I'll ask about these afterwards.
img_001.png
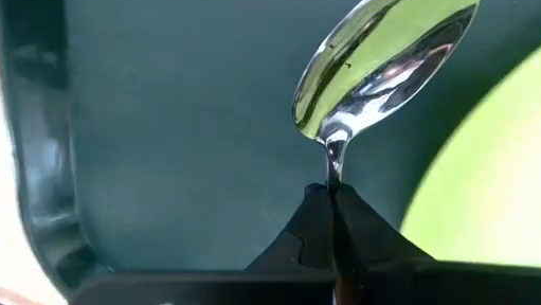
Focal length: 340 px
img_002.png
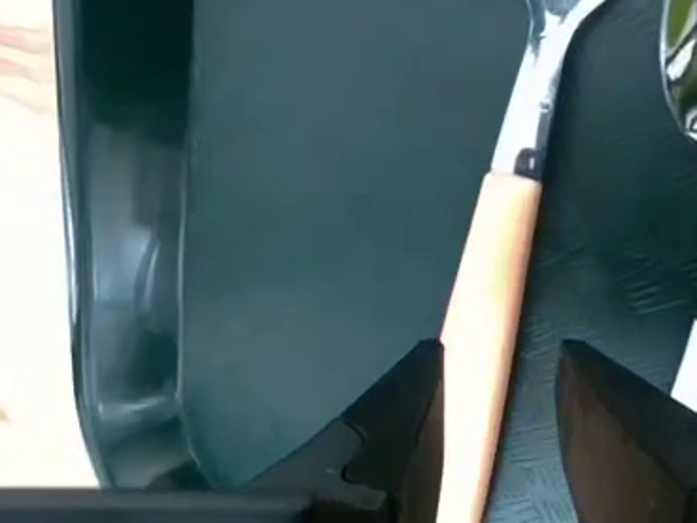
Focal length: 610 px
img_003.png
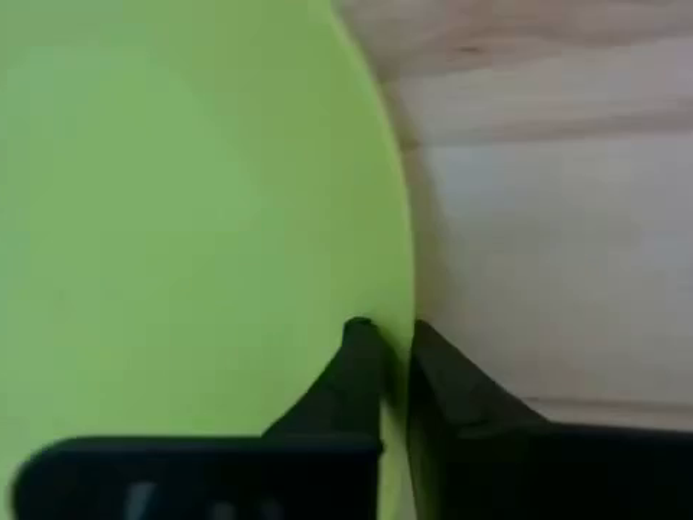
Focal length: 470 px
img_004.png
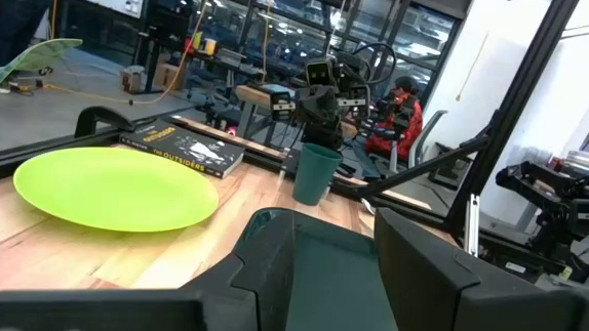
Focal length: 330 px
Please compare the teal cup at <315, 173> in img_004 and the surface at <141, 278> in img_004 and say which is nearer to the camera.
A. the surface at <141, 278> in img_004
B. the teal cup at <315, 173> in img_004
A.
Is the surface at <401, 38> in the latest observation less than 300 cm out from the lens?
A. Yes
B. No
B.
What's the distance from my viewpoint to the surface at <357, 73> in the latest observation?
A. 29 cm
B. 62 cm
B.
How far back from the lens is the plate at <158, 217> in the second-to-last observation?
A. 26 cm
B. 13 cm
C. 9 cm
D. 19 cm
B.
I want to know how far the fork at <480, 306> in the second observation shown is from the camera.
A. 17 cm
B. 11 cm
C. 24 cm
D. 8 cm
B.
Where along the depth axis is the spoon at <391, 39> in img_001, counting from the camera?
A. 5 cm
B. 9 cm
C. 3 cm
B.
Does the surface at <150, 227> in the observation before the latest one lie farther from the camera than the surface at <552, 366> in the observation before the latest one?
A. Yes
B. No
A.
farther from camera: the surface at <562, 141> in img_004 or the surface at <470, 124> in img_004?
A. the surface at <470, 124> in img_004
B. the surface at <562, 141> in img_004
A.
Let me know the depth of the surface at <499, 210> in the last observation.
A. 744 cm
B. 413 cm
B.
